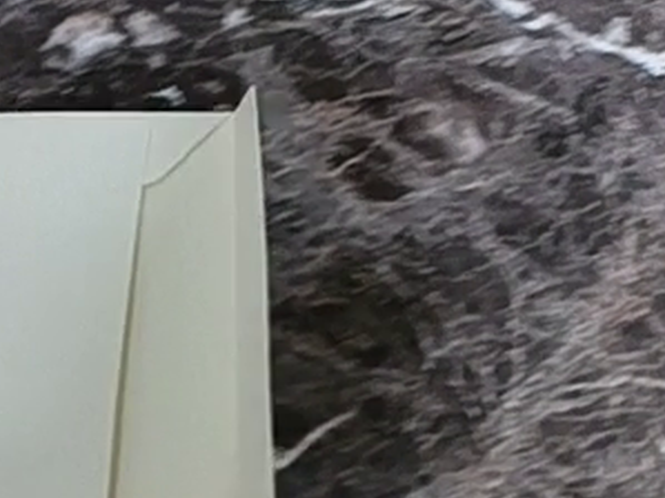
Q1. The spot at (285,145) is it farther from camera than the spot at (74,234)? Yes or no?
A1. Yes.

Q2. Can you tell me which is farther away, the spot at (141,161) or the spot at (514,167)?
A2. The spot at (514,167).

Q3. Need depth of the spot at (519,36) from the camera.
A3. 20.1 centimeters.

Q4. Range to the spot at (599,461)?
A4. 18.7 centimeters.

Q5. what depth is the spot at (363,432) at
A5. 16.2 centimeters.

